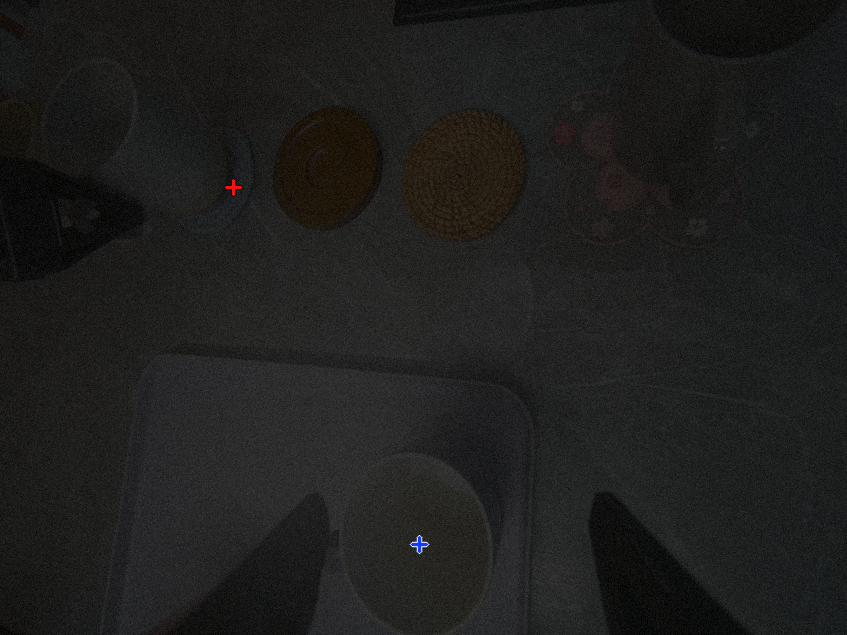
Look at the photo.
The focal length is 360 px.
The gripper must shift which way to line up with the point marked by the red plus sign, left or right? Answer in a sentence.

Compared with the jaws, the point marked by the red plus sign is off to the left.

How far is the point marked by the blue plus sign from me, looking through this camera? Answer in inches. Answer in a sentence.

Looking through the camera, the point marked by the blue plus sign is about 9.7 inches away.

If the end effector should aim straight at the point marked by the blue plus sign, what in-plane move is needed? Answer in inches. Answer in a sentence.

Centering the claw on the point marked by the blue plus sign means moving it 1.0 inches to the left and 6.3 inches down.

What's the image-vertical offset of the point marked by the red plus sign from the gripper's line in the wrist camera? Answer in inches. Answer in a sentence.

In the wrist camera image, the vertical offset of the point marked by the red plus sign from the gripper's pointing line is 1.1 inches up.

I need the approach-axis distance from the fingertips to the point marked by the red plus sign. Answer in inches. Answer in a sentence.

Only counting the approach direction, the point marked by the red plus sign is forward of the fingertip plane by 12.3 inches.

